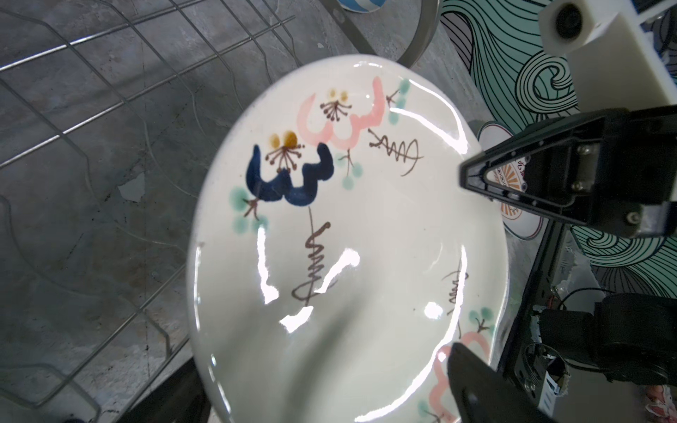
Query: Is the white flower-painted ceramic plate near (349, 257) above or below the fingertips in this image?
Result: above
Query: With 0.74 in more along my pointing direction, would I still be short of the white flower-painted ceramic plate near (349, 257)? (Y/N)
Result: Y
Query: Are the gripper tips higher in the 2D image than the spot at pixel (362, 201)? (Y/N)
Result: N
